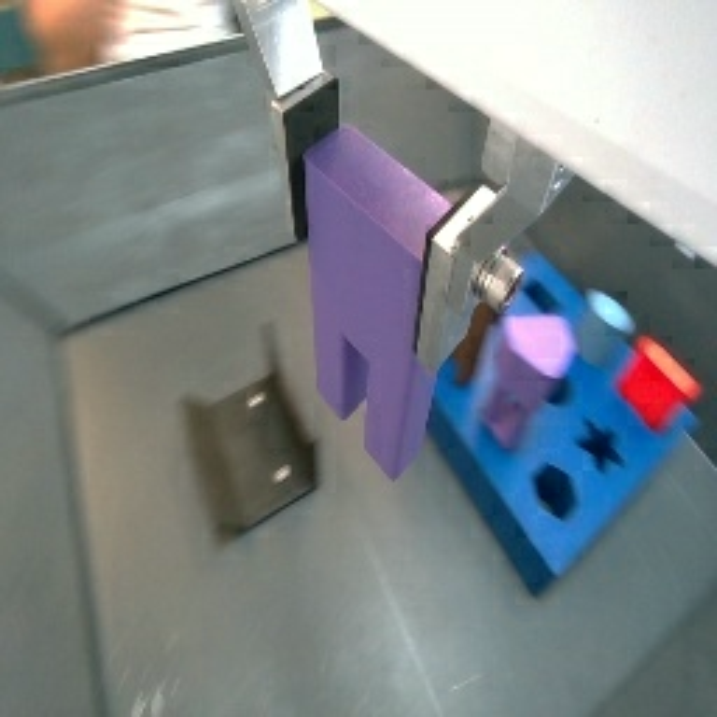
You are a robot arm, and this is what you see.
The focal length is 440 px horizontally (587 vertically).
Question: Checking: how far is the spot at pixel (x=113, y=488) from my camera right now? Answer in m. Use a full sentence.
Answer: The spot at pixel (x=113, y=488) has a depth from the camera of 0.447 m.

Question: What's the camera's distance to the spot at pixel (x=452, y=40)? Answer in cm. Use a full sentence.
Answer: From the viewpoint of this photo, the spot at pixel (x=452, y=40) is 7.8 cm away.

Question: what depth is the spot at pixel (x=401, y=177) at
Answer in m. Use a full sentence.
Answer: In this image, the depth of the spot at pixel (x=401, y=177) is roughly 0.131 m.

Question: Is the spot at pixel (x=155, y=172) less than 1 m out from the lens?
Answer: yes

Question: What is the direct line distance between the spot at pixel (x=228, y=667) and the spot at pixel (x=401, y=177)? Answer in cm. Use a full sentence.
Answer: The spot at pixel (x=228, y=667) and the spot at pixel (x=401, y=177) are 36.6 cm apart.

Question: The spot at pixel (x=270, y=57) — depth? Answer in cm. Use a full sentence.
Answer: In this image, the depth of the spot at pixel (x=270, y=57) is roughly 12.4 cm.

